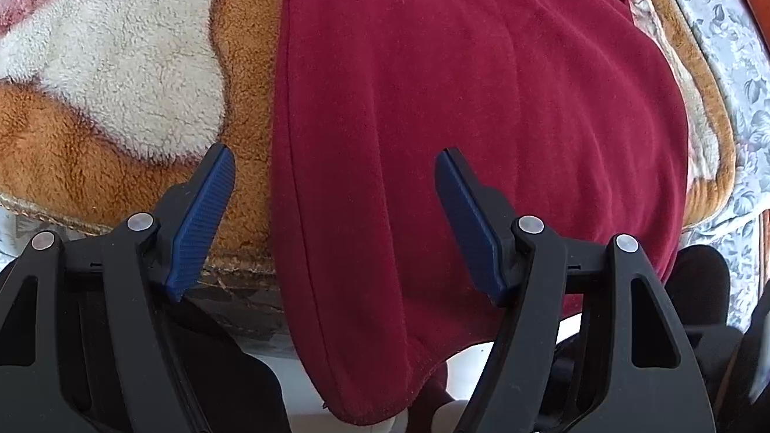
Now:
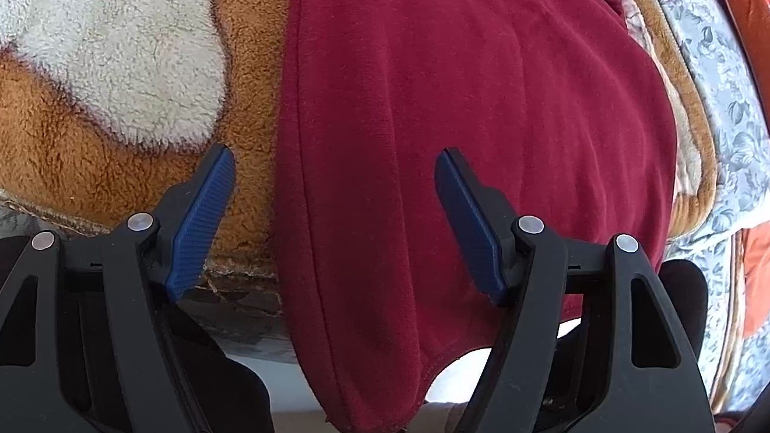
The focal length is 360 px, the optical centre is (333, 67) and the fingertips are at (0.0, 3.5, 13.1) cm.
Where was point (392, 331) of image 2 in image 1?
[381, 324]
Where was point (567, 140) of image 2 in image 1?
[566, 135]
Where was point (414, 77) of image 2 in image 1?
[402, 84]
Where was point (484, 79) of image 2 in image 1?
[474, 80]
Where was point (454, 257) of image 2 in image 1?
[450, 255]
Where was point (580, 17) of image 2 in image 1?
[578, 10]
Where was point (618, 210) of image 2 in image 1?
[626, 201]
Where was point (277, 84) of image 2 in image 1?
[272, 98]
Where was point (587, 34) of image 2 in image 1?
[586, 26]
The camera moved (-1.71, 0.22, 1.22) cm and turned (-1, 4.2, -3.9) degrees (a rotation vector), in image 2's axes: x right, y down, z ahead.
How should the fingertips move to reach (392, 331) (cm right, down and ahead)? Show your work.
In image 1: (381, 324)
Lens distortion: too large to triangulate
Depth by eye ≈ 9.9 cm
Right of the camera ≈ 2.0 cm
Down from the camera ≈ 9.2 cm
From the fingertips = (right, down, depth) − fingertips = (2.0, 9.2, 9.9) − (0.0, 3.5, 13.1) = (2.0, 5.7, -3.2) cm
Would closing now pinch that exact spot? no
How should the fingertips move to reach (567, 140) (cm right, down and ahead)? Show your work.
In image 1: (566, 135)
Lens distortion: too large to triangulate
Depth by eye ≈ 18.4 cm
Right of the camera ≈ 14.4 cm
Down from the camera ≈ 4.5 cm
From the fingertips = (right, down, depth) − fingertips = (14.4, 4.5, 18.4) − (0.0, 3.5, 13.1) = (14.4, 1.0, 5.3) cm
Would closing now pinch that exact spot? no
